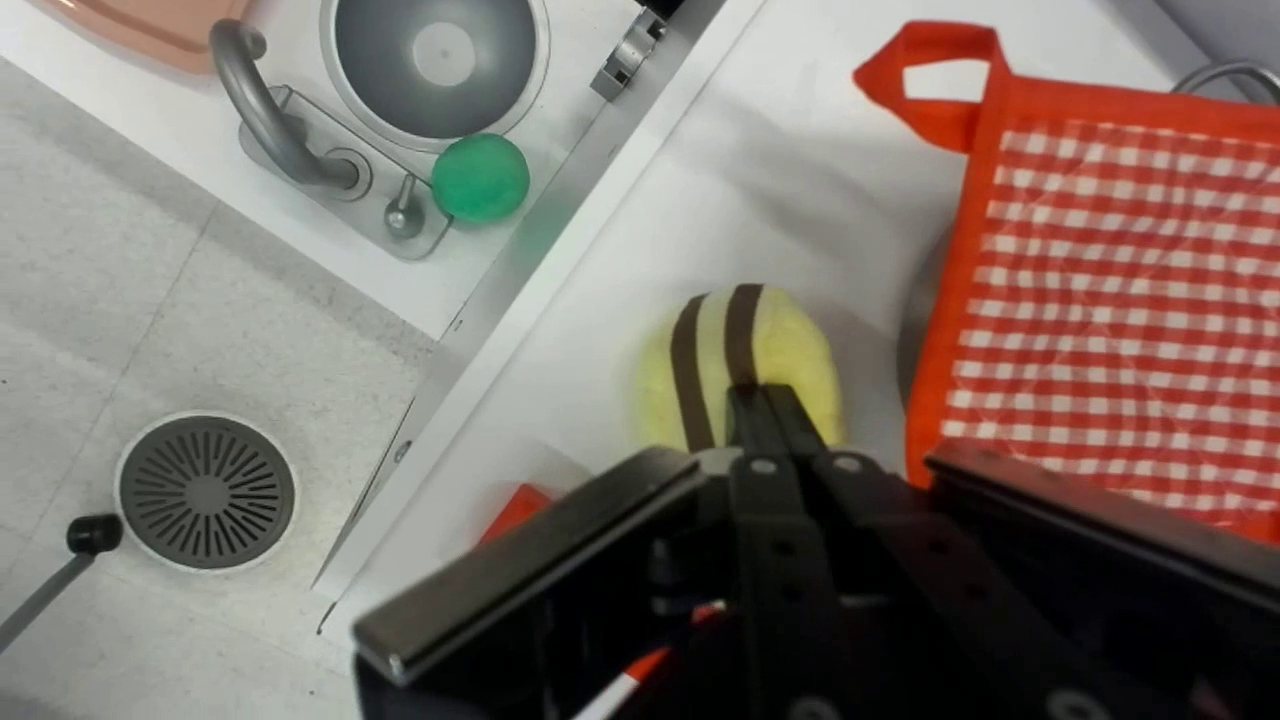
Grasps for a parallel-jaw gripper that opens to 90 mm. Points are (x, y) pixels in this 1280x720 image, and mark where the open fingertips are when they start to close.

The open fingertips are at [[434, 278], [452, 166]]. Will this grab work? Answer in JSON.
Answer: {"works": false, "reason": "finger_hits_object"}

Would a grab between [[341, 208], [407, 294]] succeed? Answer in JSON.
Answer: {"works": false, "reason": "misses"}

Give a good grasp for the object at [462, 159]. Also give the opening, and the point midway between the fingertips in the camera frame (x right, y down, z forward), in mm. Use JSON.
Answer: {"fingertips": [[445, 135], [492, 233]], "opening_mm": 78, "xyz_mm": [-126, -130, 548]}

